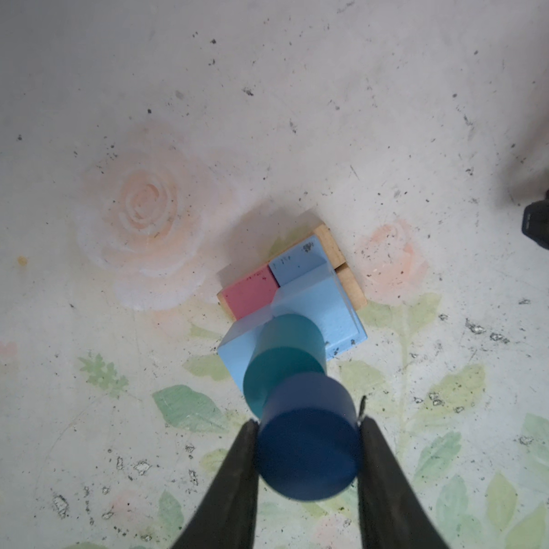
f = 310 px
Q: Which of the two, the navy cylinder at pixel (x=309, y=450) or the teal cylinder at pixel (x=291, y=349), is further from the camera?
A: the teal cylinder
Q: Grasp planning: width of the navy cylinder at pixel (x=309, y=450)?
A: about 2.7 cm
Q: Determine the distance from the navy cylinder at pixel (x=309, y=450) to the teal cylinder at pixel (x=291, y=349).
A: about 3.0 cm
